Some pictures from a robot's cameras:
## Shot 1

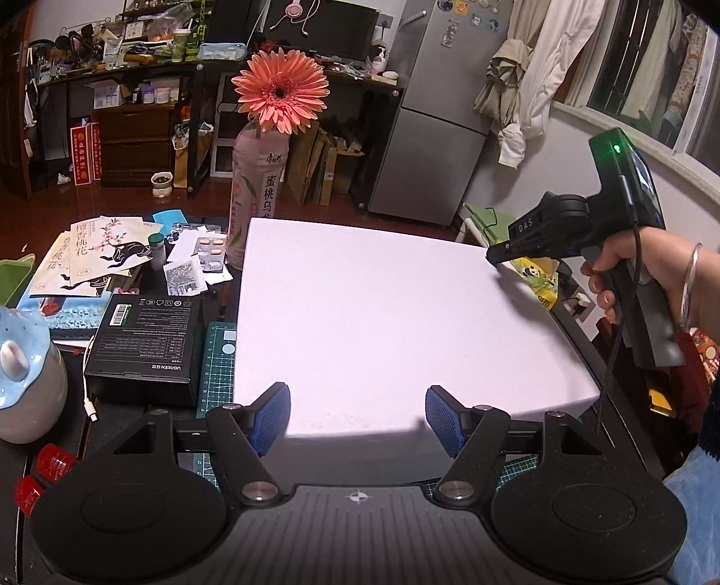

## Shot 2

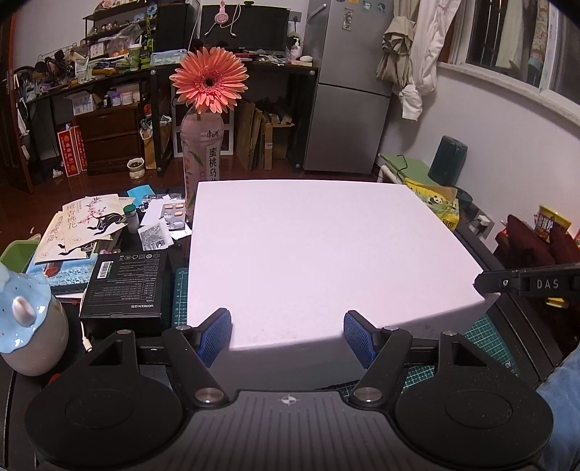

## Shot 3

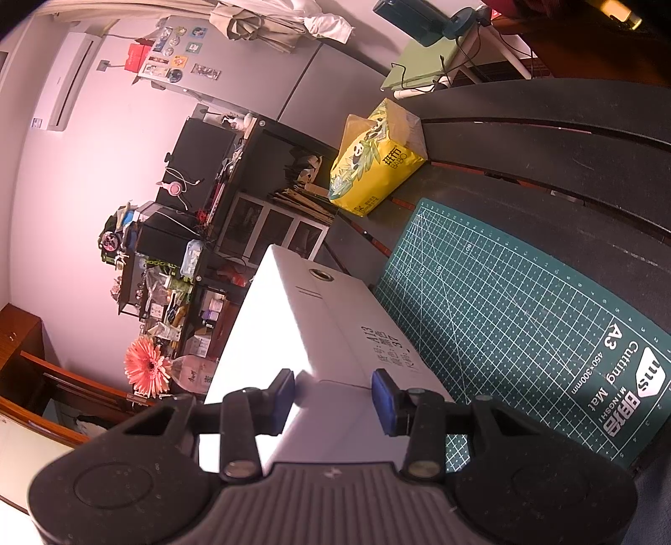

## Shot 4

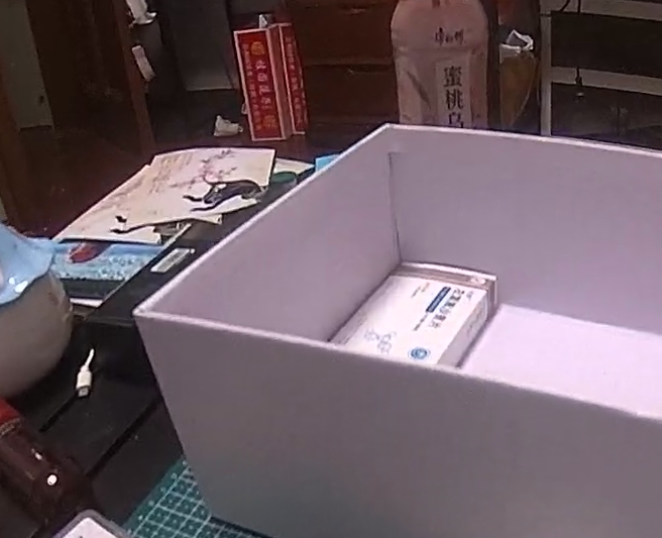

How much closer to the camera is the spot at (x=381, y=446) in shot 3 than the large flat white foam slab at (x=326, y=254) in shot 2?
0.08m.
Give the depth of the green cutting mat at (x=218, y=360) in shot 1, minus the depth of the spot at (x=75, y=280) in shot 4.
-0.21m.
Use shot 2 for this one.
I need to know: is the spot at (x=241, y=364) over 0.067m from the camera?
Yep.
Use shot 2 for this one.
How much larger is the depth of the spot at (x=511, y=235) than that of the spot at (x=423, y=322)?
0.35m.
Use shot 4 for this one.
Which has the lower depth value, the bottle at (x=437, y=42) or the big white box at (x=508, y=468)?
The big white box.
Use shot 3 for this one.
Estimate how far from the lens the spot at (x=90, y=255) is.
1.83m.
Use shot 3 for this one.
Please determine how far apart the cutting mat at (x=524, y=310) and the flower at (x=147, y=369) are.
0.52m.
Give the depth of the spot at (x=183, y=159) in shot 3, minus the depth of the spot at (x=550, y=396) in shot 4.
1.46m.
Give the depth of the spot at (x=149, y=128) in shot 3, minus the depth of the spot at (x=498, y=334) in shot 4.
1.12m.
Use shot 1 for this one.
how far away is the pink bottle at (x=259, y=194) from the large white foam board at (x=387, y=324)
0.23m.
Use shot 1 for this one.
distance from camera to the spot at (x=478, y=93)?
1.30m.
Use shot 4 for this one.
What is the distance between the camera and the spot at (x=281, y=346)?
0.25m.
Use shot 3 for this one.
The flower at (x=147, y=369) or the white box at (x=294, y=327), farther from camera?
The flower.
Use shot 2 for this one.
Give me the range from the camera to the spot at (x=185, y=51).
1.08m.
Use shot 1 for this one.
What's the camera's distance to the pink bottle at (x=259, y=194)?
0.35m.
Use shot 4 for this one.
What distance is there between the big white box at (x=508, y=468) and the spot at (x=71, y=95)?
3.18m.
